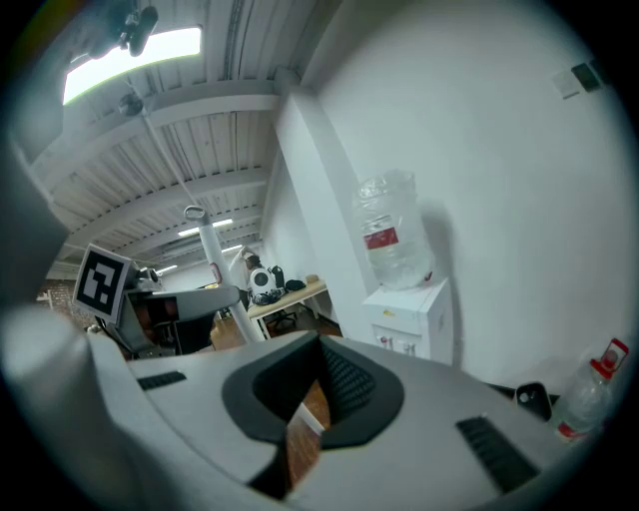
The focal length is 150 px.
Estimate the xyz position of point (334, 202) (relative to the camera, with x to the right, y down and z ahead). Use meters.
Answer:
(0.093, -0.318, 0.895)

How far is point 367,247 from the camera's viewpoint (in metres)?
0.597

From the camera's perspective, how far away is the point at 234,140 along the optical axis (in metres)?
1.761

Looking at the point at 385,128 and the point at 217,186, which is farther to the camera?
the point at 217,186

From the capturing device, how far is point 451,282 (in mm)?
620

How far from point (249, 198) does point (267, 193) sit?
36.20 inches

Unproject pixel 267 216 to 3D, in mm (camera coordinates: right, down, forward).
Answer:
(-1468, -1051, 4007)

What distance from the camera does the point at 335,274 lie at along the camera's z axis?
3.734ft

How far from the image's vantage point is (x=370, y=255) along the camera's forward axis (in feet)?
1.950

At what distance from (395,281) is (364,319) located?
0.536m

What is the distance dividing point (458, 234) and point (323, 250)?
35.09 inches

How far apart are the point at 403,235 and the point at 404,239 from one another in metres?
0.014

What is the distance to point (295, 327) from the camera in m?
2.491

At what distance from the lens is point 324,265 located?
1254 millimetres

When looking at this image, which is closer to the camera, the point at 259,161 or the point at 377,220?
the point at 377,220

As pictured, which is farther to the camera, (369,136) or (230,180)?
(230,180)

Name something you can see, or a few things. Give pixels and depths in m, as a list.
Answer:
- handle [207, 249]: 0.173 m

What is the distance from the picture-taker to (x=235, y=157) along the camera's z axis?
2.111 m
